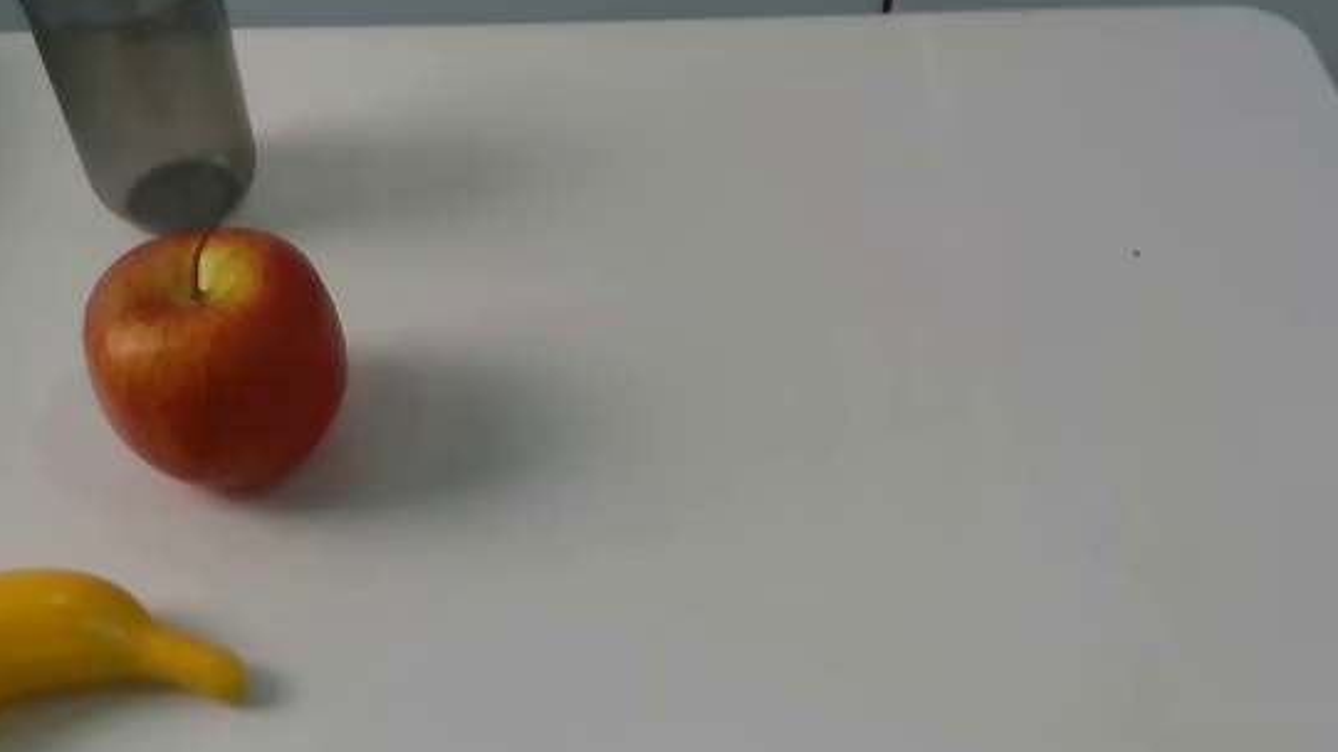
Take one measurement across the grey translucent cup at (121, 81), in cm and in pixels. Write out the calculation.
Real span: about 6.4 cm
Edge pixels: (58, 95), (232, 58)
Span in pixels = sqrt((232 - 58)^2 + (95 - 58)^2) = 178 px
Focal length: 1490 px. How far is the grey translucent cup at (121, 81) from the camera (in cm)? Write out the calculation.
Distance = focal length * real span / span in pixels = 1490 * 6.4 / 178 = 53.6 cm
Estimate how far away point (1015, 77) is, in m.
0.601
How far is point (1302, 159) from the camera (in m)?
0.556
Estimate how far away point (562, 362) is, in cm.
51.4
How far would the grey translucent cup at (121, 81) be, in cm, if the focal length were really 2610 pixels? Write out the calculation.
Distance = focal length * real span / span in pixels = 2610 * 6.4 / 178 = 93.8 cm
